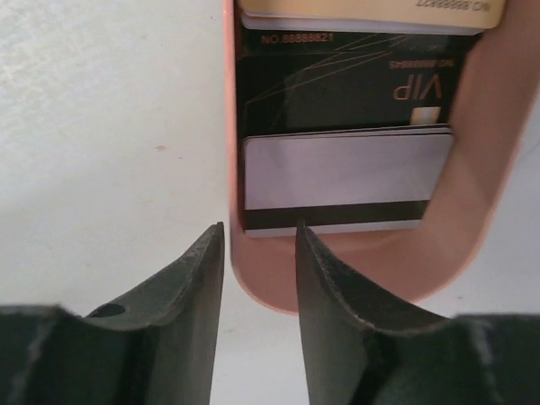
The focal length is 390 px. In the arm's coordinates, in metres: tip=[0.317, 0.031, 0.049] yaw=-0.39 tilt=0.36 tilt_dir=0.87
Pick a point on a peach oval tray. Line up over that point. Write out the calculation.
Peach oval tray: pixel (410, 260)
Going straight down, the gripper lands at: (252, 198)
Gap right in the picture ~ 0.073 m
Gap up in the picture ~ -0.032 m
Picture right, in the arm's axes = (cos(yaw), sin(yaw)) = (cos(-0.39), sin(-0.39)) = (0.925, -0.380)
Picture up, in the arm's axes = (-sin(yaw), cos(yaw)) = (0.380, 0.925)
Move = gap right * picture right + gap up * picture up = 0.073 * (0.925, -0.380) + (-0.032) * (0.380, 0.925) = (0.055, -0.057) m
Goal = tip + move = (0.317, 0.031) + (0.055, -0.057) = (0.372, -0.026) m
Length of the move = sqrt(0.055**2 + (-0.057)**2) = 0.079 m
Lined up before the move (within 0.02 m)? 0.079 >= 0.02, so no
